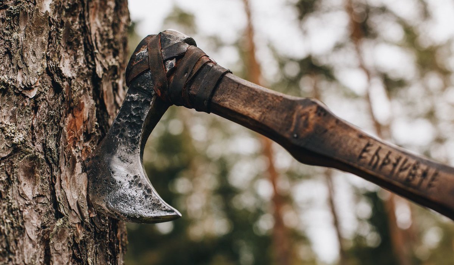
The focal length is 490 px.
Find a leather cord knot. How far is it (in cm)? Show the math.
Pixel: (179, 75)
Edge pixels: (133, 53), (214, 88)
Size in the image = √((214 - 133)² + (88 - 53)²) = 88 px
True size ≈ 7.1 cm
Depth = focal length × true size / size in the image = 490 × 7.1 / 88 = 39.5 cm
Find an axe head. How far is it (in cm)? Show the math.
Pixel: (129, 140)
Edge pixels: (117, 218), (161, 33)
Size in the image = √((161 - 117)² + (218 - 33)²) = 190 px
True size ≈ 15.6 cm
Depth = focal length × true size / size in the image = 490 × 15.6 / 190 = 40.2 cm
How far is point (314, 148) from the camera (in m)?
0.366
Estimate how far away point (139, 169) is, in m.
0.397
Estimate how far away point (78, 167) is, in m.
0.400
